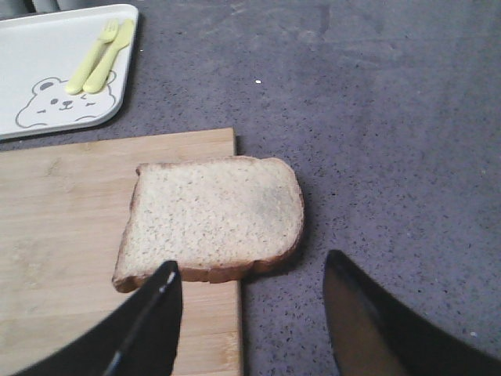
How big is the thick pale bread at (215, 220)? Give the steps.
Actual size ≈ 13.6 cm
Opposite edges: (126, 228), (303, 213)
Apparent size = √((303 - 126)² + (228 - 213)²) = 178 px
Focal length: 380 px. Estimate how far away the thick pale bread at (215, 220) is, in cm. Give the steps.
Distance from the camera = focal length · actual size / apparent size = 380 · 13.6 / 178 = 29.0 cm
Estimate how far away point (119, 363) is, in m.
0.065
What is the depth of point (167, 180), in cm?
32.4
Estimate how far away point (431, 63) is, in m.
0.440
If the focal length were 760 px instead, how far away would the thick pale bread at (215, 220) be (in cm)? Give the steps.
Distance from the camera = focal length · actual size / apparent size = 760 · 13.6 / 178 = 58.1 cm
